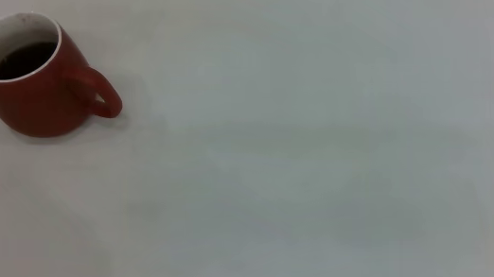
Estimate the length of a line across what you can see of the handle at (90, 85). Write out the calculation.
Actual size ≈ 6.1 cm
Opposite edges: (76, 67), (115, 116)
Apparent size = √((115 − 76)² + (116 − 67)²) = 63 px
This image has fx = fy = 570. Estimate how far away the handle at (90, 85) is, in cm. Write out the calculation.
Depth = focal length × actual size ÷ apparent size = 570 × 6.1 ÷ 63 = 55.2 cm
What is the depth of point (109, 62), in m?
0.61
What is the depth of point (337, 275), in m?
0.50
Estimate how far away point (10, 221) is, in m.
0.52
